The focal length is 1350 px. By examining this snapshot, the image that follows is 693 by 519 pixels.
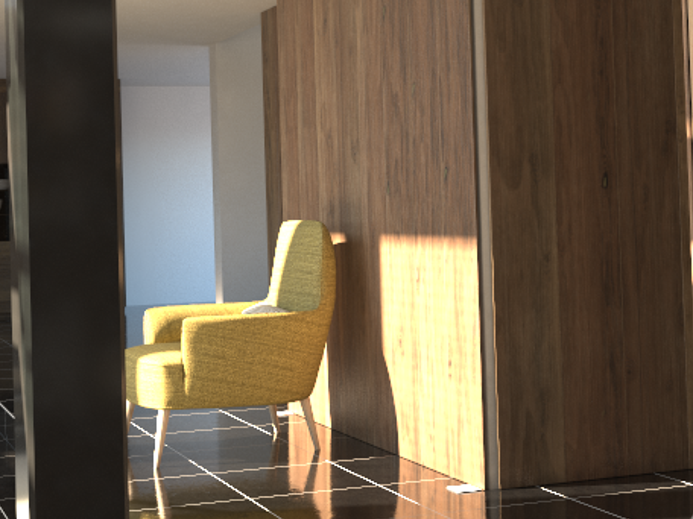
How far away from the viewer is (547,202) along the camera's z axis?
5.60 metres

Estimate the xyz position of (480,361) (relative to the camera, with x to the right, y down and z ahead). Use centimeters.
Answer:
(54, 41, 552)

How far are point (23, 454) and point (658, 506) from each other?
335cm

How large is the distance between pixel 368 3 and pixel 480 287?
5.42 ft

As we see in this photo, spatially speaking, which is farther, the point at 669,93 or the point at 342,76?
the point at 342,76

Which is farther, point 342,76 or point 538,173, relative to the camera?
point 342,76

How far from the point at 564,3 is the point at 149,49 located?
7591mm

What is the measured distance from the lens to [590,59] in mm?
5660

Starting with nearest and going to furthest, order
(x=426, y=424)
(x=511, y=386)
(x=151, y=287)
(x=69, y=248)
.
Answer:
(x=69, y=248)
(x=511, y=386)
(x=426, y=424)
(x=151, y=287)

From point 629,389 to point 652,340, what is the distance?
0.76 feet

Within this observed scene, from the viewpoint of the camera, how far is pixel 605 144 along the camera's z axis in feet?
18.7

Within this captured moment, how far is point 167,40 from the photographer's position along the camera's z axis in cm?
1197

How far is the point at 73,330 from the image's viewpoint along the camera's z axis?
7.86ft

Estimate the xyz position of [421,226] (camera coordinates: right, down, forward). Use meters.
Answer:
(0.33, -0.15, 5.97)

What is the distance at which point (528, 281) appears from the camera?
558cm

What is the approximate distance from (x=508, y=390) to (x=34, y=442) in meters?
3.41

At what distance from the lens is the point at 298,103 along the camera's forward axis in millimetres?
7372

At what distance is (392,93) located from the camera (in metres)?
6.19

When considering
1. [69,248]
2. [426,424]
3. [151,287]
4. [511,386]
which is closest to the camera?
[69,248]

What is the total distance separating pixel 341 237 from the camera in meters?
6.87

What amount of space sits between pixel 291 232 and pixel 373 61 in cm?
100

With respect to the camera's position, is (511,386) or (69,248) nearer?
(69,248)

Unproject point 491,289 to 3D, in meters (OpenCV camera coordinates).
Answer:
(0.59, 0.12, 5.53)
